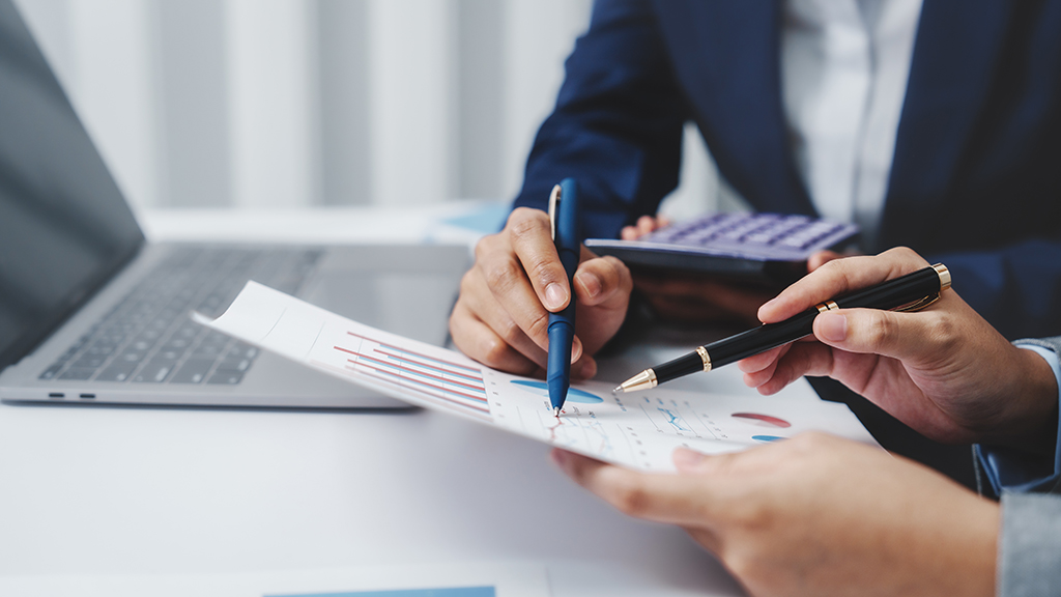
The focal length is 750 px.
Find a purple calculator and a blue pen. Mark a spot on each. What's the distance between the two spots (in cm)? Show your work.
Purple calculator: pixel (735, 246), depth ≈ 39.9 cm
Blue pen: pixel (571, 263), depth ≈ 34.5 cm
Gap across the image ≈ 9.1 cm
Depth gap = 39.9 - 34.5 = 5.4 cm
Total distance = √(gap across the image² + depth gap²) = √(9.1² + 5.4²) = 10.6 cm
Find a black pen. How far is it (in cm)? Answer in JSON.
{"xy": [799, 328], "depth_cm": 30.3}
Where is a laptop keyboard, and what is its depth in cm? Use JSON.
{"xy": [170, 328], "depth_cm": 39.6}
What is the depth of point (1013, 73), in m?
0.48
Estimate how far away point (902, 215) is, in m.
0.52
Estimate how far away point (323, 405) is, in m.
0.34
